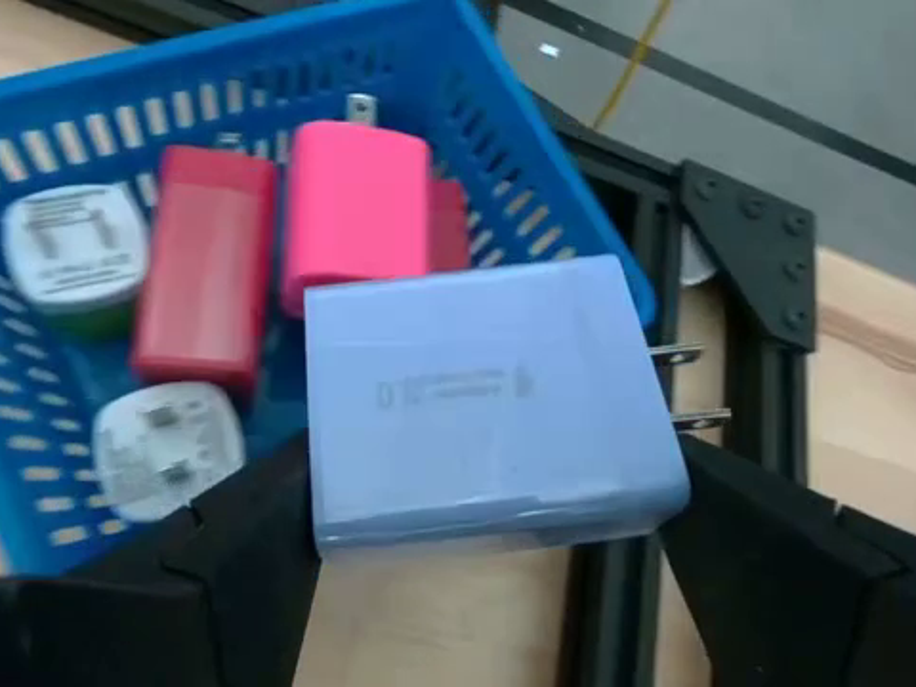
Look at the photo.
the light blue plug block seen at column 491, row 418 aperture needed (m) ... 0.050
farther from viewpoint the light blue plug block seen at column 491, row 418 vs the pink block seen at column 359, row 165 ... pink block
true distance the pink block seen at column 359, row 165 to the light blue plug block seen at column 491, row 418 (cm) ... 8.3
